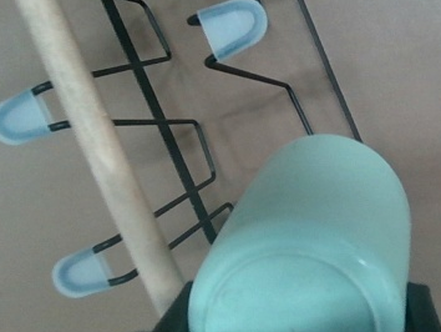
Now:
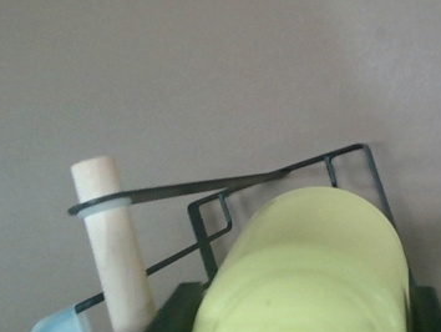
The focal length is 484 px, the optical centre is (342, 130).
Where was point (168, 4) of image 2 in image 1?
out of view
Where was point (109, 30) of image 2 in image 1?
out of view
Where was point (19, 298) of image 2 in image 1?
out of view
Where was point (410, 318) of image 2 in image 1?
on the gripper
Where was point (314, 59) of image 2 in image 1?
out of view
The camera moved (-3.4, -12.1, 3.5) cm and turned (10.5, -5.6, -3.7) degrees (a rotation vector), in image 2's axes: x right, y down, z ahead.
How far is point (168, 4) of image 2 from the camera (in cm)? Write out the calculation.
Same point in image 1: out of view, so can't triangulate
Depth ≈ 35.3 cm
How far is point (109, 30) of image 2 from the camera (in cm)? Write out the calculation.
Same point in image 1: out of view, so can't triangulate
Depth ≈ 36.3 cm
